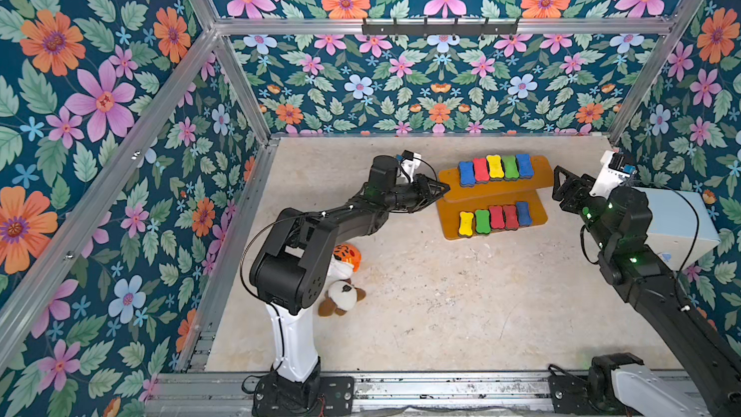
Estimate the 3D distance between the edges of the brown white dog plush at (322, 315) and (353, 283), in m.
0.099
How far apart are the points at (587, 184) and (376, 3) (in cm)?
66.1
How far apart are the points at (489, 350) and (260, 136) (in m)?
0.969
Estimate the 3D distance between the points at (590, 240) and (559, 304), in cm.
21.2
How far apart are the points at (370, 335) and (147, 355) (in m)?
0.463
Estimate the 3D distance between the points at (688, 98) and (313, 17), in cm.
98.6
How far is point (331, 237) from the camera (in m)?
0.538
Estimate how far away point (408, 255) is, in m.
0.958
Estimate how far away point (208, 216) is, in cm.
97.9
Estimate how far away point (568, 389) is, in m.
0.754
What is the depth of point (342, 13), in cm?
94.4
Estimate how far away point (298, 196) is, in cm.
108.6
